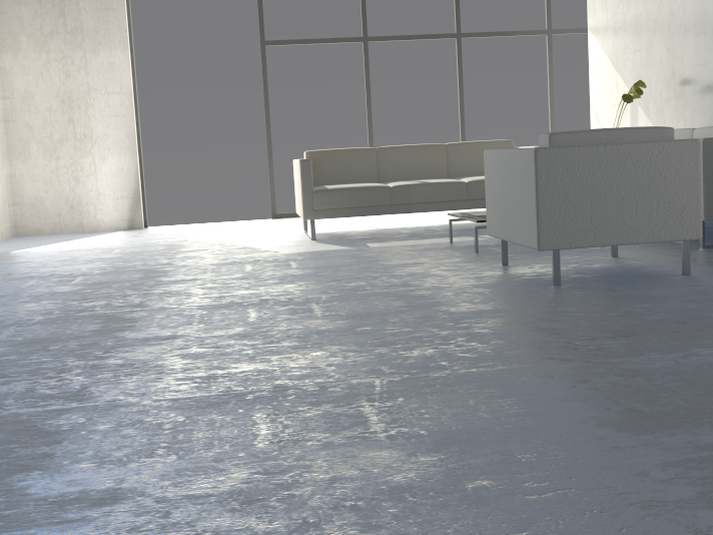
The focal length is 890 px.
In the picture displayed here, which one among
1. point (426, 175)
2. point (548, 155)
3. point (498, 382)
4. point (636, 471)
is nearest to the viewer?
point (636, 471)

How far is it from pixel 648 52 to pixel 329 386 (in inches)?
218

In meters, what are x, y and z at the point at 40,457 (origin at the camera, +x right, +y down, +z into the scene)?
(-0.68, 0.41, 1.93)

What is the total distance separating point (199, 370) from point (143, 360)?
10.8 inches

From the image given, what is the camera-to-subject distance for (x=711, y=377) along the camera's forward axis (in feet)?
7.39

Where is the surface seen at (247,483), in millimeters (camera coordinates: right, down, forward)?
(-207, 411, 1706)

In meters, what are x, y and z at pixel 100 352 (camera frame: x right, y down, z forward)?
(-0.86, 0.28, 2.98)

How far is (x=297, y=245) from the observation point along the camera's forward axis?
613 centimetres

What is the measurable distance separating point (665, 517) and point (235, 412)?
1.09 meters

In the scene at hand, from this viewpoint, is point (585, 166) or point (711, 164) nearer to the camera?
point (585, 166)

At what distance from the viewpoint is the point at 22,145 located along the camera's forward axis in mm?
8383

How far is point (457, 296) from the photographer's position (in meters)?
3.70

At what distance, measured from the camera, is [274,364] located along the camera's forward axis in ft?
8.75

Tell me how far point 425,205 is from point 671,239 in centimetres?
285

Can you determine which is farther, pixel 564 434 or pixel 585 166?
pixel 585 166

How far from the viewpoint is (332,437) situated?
1.95 meters

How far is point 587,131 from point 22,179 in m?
6.22

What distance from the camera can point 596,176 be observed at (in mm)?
3765

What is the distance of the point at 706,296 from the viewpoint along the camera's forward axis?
3.37 m

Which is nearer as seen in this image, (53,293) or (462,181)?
(53,293)

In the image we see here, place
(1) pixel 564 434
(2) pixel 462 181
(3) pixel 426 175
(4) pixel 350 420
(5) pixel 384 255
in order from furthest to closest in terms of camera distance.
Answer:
(3) pixel 426 175 > (2) pixel 462 181 > (5) pixel 384 255 > (4) pixel 350 420 > (1) pixel 564 434

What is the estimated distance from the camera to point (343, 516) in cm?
153

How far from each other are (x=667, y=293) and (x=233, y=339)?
5.58ft
